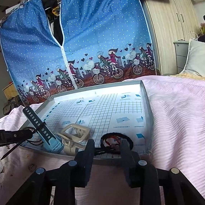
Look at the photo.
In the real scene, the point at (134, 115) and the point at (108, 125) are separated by 5.9 cm, point to point.
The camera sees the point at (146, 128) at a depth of 18.4 cm.
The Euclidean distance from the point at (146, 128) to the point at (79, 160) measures 14.5 cm.
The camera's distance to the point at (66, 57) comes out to 85.2 cm.
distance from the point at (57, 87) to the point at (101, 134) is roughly 91.6 cm
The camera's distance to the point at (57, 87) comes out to 98.5 cm.
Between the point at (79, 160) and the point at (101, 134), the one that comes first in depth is the point at (79, 160).
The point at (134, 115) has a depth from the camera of 22.7 cm.
